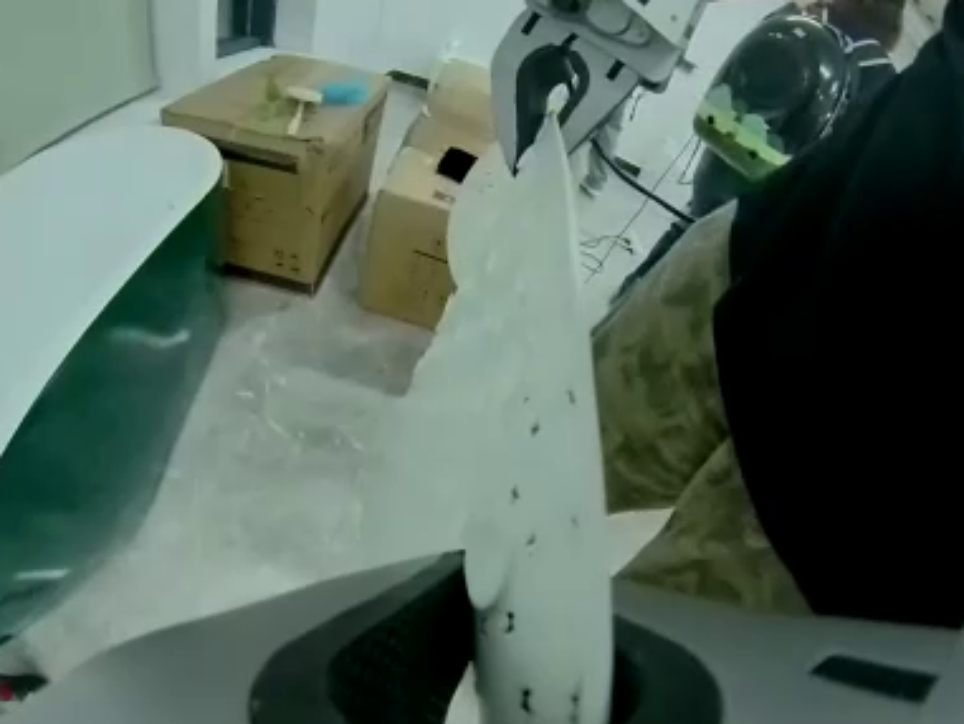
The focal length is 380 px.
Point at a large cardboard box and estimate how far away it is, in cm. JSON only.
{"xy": [403, 269], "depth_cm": 109.7}
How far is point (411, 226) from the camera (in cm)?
97.8
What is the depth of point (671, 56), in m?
0.181
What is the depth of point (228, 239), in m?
1.034
